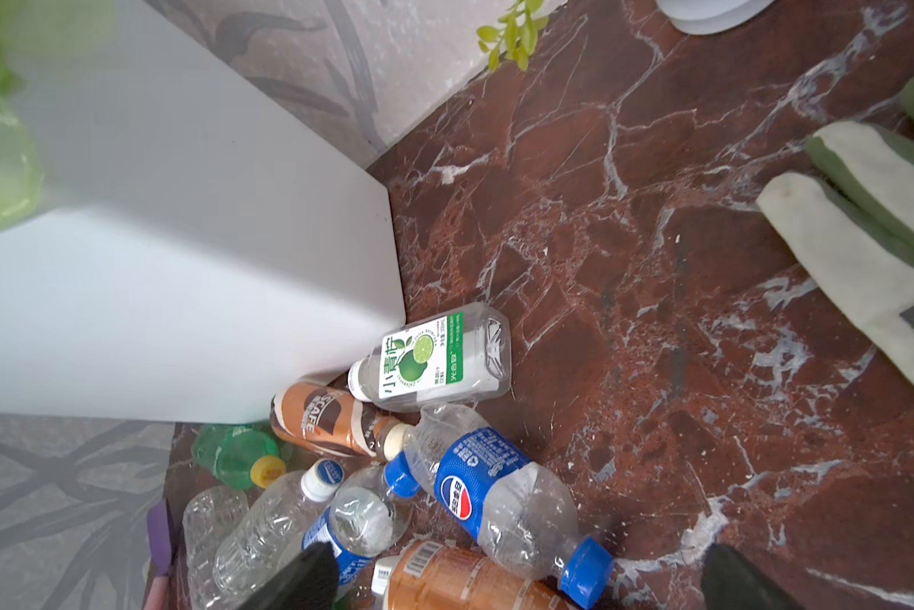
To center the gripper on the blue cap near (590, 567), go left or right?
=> I'd say right.
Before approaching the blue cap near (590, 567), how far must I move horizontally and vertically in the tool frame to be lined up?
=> The alignment correction needed for the blue cap near (590, 567) in the gripper's frame is 4.3 cm to the right and 10.6 cm down.
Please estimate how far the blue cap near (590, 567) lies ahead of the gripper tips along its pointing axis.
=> About 7.1 cm.
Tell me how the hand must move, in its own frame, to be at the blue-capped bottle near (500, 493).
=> It's 0.6 cm to the left, 8.8 cm down and 10.2 cm forward.
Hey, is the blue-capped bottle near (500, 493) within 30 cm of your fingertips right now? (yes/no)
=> Yes
